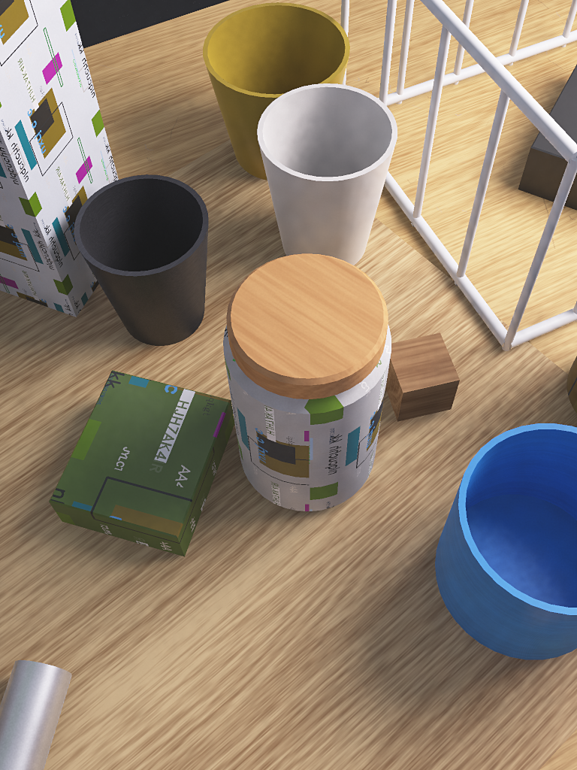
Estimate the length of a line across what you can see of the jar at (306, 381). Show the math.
Actual size ≈ 6.9 cm
Endpoints: (227, 371), (383, 392)
Apparent size = √((383 − 227)² + (392 − 371)²) = 157 px
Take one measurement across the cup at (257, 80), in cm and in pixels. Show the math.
Actual size ≈ 9.2 cm
Endpoints: (225, 122), (314, 8)
Apparent size = √((314 − 225)² + (122 − 8)²) = 145 px
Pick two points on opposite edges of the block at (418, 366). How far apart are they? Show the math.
Actual size ≈ 4.4 cm
Endpoints: (412, 339), (429, 414)
Apparent size = √((429 − 412)² + (414 − 339)²) = 77 px
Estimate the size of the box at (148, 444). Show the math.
Actual size ≈ 8.4 cm
Endpoints: (114, 536), (170, 385)
Apparent size = √((170 − 114)² + (536 − 385)²) = 161 px
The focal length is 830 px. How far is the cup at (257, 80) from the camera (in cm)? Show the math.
Distance = focal length × actual size ÷ apparent size = 830 × 9.2 ÷ 145 = 52.7 cm
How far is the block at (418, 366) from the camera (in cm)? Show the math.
Distance = focal length × actual size ÷ apparent size = 830 × 4.4 ÷ 77 = 47.4 cm
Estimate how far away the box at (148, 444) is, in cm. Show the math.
Distance = focal length × actual size ÷ apparent size = 830 × 8.4 ÷ 161 = 43.3 cm
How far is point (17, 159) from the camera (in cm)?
40.0
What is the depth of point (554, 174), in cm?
52.9
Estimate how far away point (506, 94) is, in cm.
38.9
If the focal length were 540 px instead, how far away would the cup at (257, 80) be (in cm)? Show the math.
Distance = focal length × actual size ÷ apparent size = 540 × 9.2 ÷ 145 = 34.3 cm
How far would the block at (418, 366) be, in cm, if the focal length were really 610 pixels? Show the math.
Distance = focal length × actual size ÷ apparent size = 610 × 4.4 ÷ 77 = 34.9 cm
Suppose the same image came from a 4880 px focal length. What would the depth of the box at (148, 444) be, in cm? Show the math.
Distance = focal length × actual size ÷ apparent size = 4880 × 8.4 ÷ 161 = 254.6 cm
